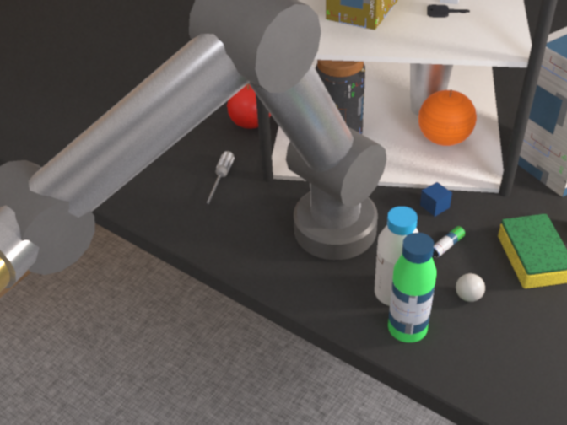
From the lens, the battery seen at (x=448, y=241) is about 34.4 inches away.
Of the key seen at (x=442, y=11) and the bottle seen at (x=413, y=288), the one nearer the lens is the bottle.
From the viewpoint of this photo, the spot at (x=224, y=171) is 38.7 inches away.
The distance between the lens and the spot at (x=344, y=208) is 33.2 inches.
